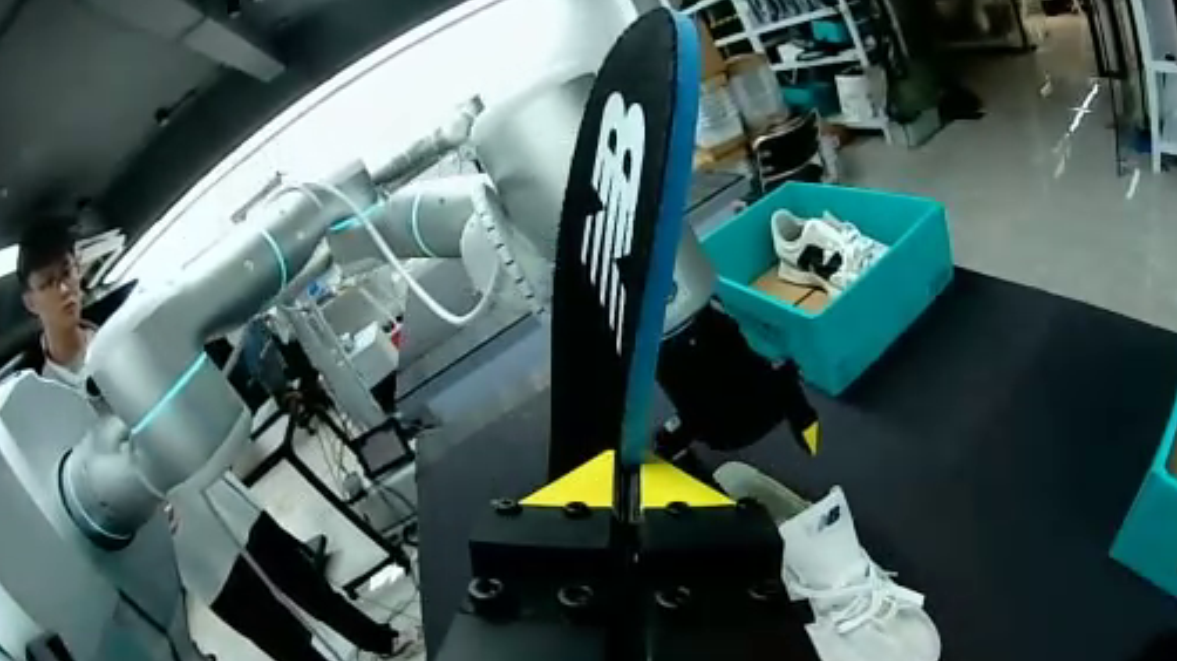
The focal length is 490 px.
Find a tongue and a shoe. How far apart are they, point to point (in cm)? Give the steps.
Tongue: at (824, 552), depth ≈ 34.6 cm
Shoe: at (824, 251), depth ≈ 76.7 cm
Offset in the image plane ≈ 31.2 cm
Depth offset = 76.7 - 34.6 = 42.1 cm
Straight-line distance = sqrt(offset in the image plane^2 + depth offset^2) = sqrt(31.2^2 + 42.1^2) = 52.4 cm
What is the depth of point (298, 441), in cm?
344.9
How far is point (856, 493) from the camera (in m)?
0.466
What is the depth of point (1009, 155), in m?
2.210
